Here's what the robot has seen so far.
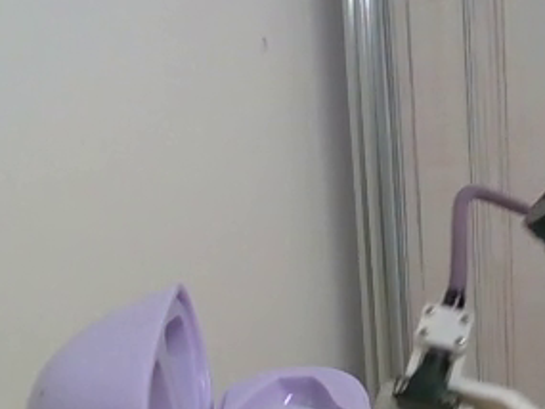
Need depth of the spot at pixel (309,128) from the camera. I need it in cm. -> 96.3 cm
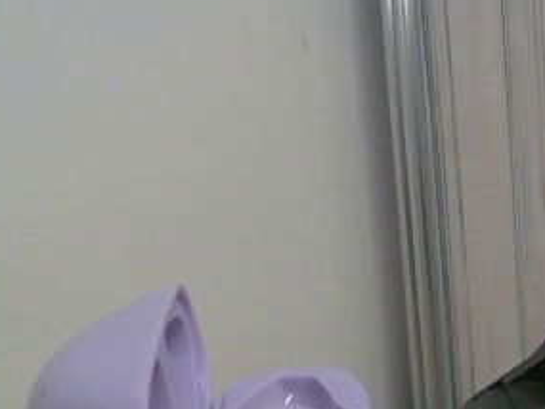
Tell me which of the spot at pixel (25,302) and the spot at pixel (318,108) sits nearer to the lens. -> the spot at pixel (25,302)
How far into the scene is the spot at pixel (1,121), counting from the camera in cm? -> 67.6 cm
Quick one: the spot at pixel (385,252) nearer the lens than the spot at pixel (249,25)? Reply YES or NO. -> NO
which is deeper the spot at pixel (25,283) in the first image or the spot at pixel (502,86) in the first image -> the spot at pixel (502,86) in the first image
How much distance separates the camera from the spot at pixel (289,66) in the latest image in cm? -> 90.4 cm
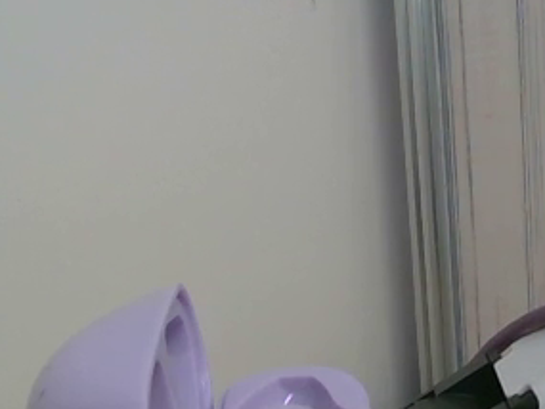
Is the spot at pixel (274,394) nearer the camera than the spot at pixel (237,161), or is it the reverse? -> the spot at pixel (274,394)
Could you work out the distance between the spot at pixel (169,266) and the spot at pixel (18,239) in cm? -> 16.2 cm
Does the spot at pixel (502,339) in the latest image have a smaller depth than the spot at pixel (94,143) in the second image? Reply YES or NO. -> YES
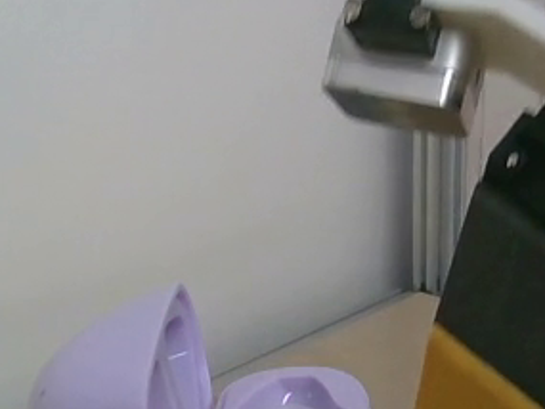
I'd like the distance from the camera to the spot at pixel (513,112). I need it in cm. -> 83.7 cm
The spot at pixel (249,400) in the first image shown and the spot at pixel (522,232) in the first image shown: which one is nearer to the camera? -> the spot at pixel (249,400) in the first image shown
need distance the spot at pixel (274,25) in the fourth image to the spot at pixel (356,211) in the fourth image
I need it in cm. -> 25.9 cm
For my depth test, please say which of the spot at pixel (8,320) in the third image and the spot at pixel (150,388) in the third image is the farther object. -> the spot at pixel (8,320) in the third image
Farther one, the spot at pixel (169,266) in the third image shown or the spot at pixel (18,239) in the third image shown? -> the spot at pixel (169,266) in the third image shown
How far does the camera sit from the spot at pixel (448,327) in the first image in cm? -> 27.6 cm
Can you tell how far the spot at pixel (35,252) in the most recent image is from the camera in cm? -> 65.8 cm
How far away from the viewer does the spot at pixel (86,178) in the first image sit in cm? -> 73.7 cm
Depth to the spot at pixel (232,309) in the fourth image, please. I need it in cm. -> 82.5 cm
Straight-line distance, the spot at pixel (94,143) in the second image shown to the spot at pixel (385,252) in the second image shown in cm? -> 44.8 cm
